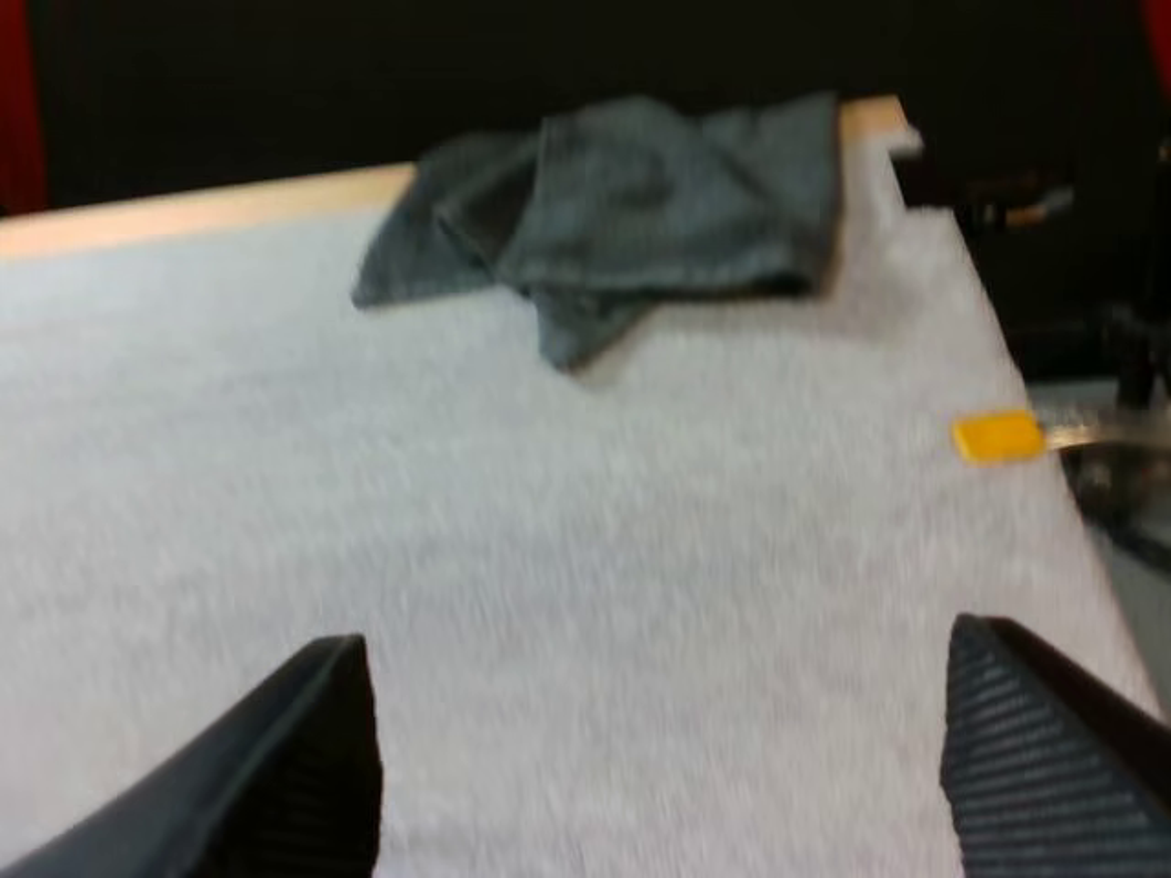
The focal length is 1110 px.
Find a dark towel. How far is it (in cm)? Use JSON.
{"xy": [615, 211], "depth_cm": 60.6}
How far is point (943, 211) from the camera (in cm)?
61.2
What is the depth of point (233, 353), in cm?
62.9
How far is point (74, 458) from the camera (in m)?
0.585
